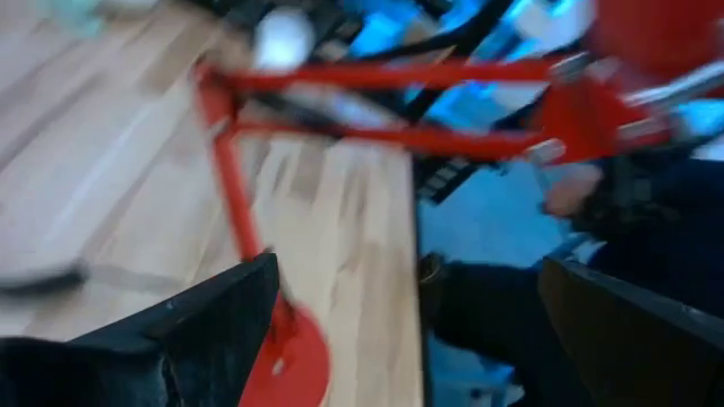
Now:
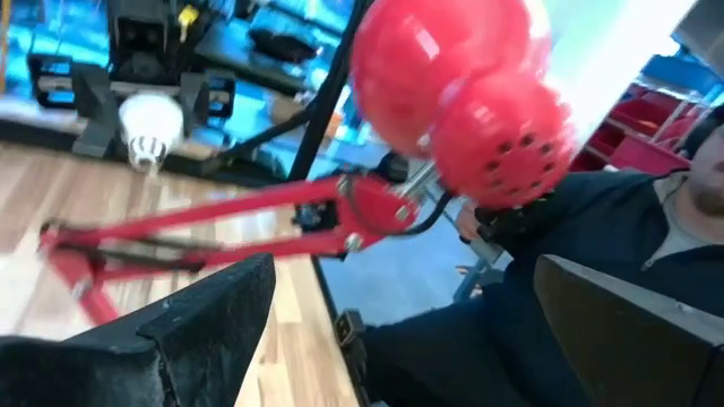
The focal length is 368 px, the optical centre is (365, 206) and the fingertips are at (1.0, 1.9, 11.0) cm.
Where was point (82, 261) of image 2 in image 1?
[225, 101]
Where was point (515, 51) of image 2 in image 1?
out of view
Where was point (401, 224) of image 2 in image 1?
[625, 142]
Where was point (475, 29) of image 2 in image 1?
out of view
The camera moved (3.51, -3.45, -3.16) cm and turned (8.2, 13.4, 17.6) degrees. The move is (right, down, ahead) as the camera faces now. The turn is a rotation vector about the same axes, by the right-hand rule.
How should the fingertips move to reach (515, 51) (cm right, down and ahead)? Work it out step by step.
Same point in image 1: out of view, so can't triangulate
Depth ≈ 14.2 cm
Right of the camera = (x − centre x) × depth ÷ focal length = (515 − 365) × 14.2 ÷ 368 = 5.8 cm
Down from the camera = (y − centre y) × depth ÷ focal length = (51 − 206) × 14.2 ÷ 368 = -6.0 cm
Offset = (right, down, depth) − fingertips = (5.8, -6.0, 14.2) − (1.0, 1.9, 11.0) = (4.8, -7.9, 3.2) cm
Would closing now pinch that exact spot? no
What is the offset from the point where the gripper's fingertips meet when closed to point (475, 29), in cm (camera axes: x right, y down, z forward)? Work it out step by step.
Same point in image 1: out of view, so can't triangulate
Depth ≈ 14.5 cm
Right of the camera = (x − centre x) × depth ÷ focal length = (475 − 365) × 14.5 ÷ 368 = 4.3 cm
Down from the camera = (y − centre y) × depth ÷ focal length = (29 − 206) × 14.5 ÷ 368 = -7.0 cm
Offset = (right, down, depth) − fingertips = (4.3, -7.0, 14.5) − (1.0, 1.9, 11.0) = (3.3, -8.9, 3.5) cm
Would closing now pinch that exact spot? no
